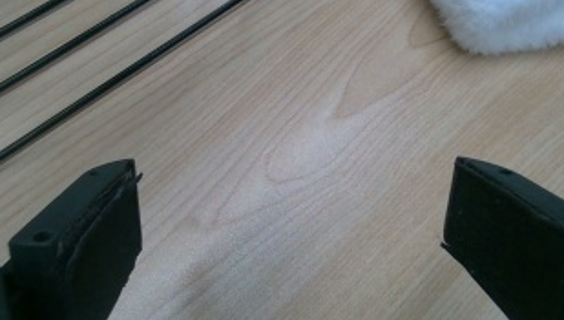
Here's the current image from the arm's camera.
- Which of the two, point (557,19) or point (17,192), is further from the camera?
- Between point (17,192) and point (557,19), the one that lies farther from the camera is point (557,19).
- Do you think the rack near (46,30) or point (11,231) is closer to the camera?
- The nearer to the camera, of the rack near (46,30) and point (11,231), is point (11,231).
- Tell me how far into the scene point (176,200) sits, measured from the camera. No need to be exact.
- Along the camera's viewing axis, point (176,200) is 156 millimetres out.
